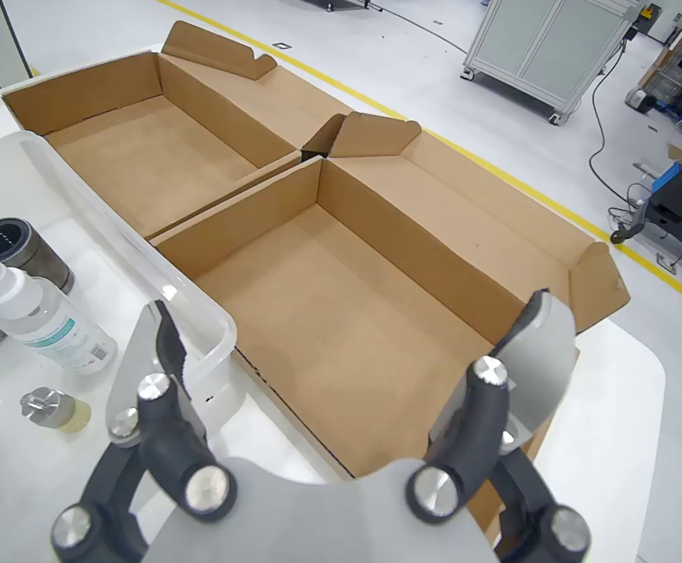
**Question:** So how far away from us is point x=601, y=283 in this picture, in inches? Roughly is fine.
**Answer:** 13 inches

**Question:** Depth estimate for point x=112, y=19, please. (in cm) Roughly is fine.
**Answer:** 204 centimetres

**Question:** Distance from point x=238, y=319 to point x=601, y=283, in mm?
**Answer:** 384 millimetres

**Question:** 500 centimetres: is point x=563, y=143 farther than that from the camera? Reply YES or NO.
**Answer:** NO

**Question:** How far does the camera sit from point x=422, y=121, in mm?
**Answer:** 2008 millimetres

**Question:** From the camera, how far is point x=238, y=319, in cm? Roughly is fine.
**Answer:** 30 centimetres

